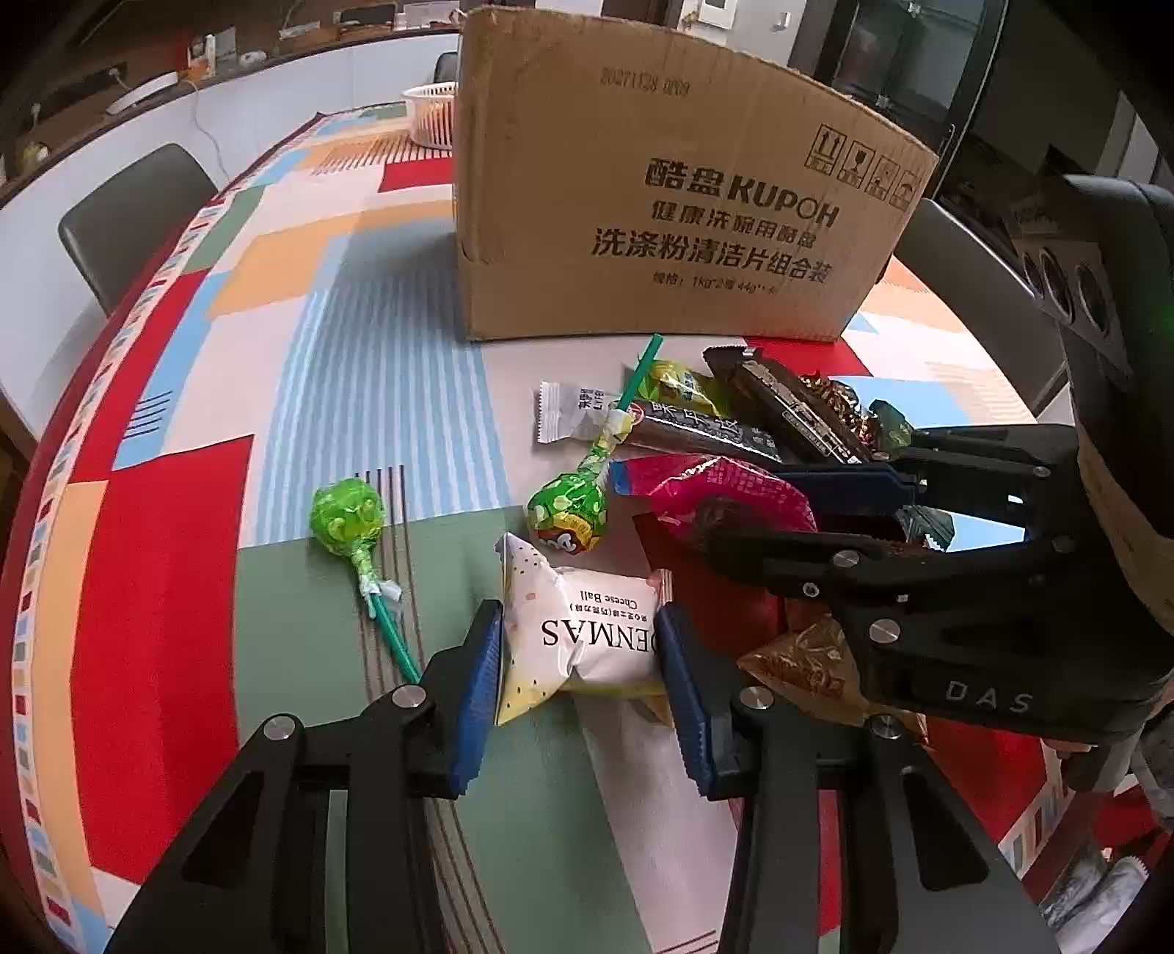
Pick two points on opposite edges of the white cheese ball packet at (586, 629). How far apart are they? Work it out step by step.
Actual size: about 3.7 cm
Opposite edges: (504, 628), (653, 630)
Size in the image = sqrt((653 - 504)^2 + (630 - 628)^2) = 149 px
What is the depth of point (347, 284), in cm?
22.0
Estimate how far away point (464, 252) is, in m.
0.155
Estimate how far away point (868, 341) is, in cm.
27.2
